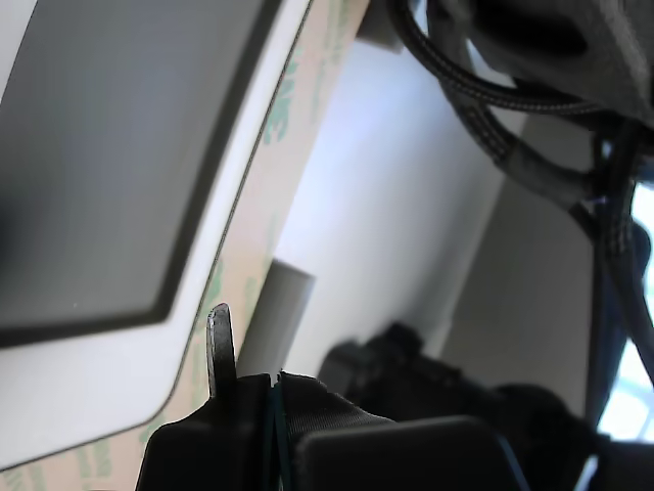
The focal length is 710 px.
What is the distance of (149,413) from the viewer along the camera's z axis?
0.632ft

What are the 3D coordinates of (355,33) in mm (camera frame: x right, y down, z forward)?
(5, -72, 211)

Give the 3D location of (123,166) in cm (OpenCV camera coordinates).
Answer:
(-4.6, -2.0, 14.3)

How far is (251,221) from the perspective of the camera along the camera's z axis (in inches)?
7.95

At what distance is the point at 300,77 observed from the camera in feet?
0.633

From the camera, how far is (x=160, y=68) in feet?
0.461

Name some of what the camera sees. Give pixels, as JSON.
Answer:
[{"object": "film", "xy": [268, 153]}]

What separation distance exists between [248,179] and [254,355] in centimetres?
6.7

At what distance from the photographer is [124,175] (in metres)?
0.144

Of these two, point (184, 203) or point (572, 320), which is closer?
point (184, 203)

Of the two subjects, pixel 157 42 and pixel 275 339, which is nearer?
pixel 157 42

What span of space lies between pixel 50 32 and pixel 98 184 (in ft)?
0.127

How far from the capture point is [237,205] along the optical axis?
0.628 feet

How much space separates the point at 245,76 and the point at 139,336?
71 millimetres

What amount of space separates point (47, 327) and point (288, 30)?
0.098 metres

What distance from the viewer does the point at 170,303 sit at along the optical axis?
181 mm

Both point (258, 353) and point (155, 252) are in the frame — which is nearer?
point (155, 252)

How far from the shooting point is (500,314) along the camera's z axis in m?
0.905
